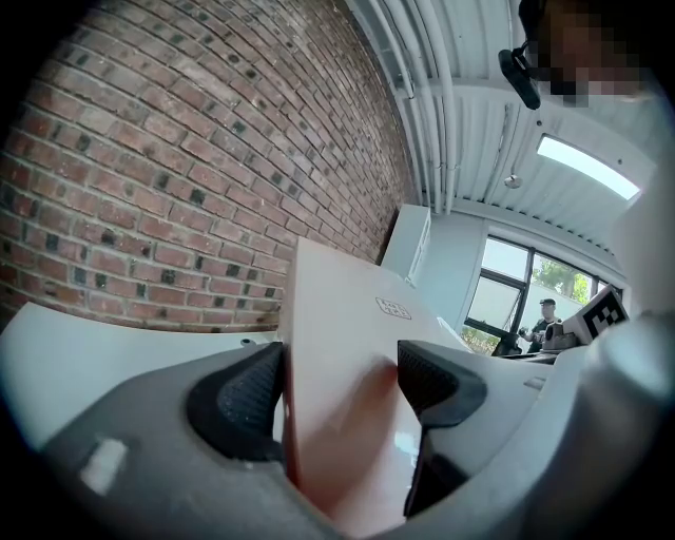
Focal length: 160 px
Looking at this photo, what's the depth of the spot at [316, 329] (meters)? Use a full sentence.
The spot at [316, 329] has a depth from the camera of 0.093 meters.
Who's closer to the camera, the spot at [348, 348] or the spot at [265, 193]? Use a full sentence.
Of the spot at [348, 348] and the spot at [265, 193], the shallower in depth is the spot at [348, 348].
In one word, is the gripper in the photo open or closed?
Open
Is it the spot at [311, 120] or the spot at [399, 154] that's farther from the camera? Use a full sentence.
Between the spot at [311, 120] and the spot at [399, 154], the more distant from the lens is the spot at [399, 154].
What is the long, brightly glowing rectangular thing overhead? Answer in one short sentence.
It looks like a skylight or a light panel in the ceiling.
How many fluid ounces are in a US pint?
16 fluid ounces
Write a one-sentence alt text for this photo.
A wide-angle view past a gripper's black-padded jaws shows a pale pink object between them, with a brick wall and a bright window behind.
